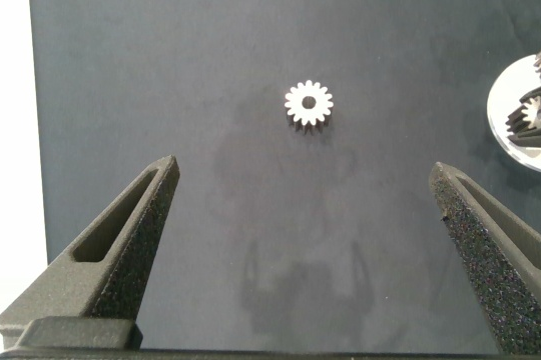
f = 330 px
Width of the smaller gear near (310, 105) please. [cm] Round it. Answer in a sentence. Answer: In reality, the smaller gear near (310, 105) is 5 cm wide.
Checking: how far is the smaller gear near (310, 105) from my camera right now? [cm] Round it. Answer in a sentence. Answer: Along the camera's viewing axis, the smaller gear near (310, 105) is 36 cm out.
